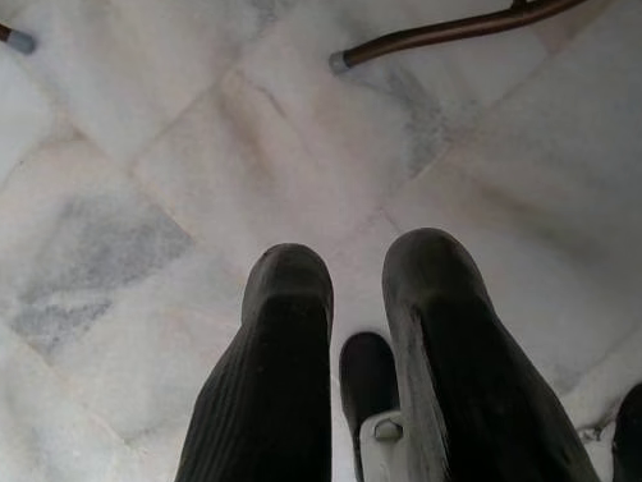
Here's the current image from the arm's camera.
At what distance from the camera does point column 44, row 299 appear, in inches? Answer: Measured from the camera, point column 44, row 299 is 26.1 inches away.
Tell me how far into the scene point column 12, row 207 sits, measured from the camera. Use inches. Answer: By my estimate, point column 12, row 207 is 26.7 inches from the camera.
I want to know how far point column 374, row 233 is from the camera. Use inches. Answer: Point column 374, row 233 lies at roughly 25.7 inches from the camera.
What distance separates point column 399, row 22 from the camera, in inches? Answer: By my estimate, point column 399, row 22 is 26.7 inches from the camera.
What distance is point column 340, row 235 from the camera at, in inches? Answer: Measured from the camera, point column 340, row 235 is 25.7 inches away.
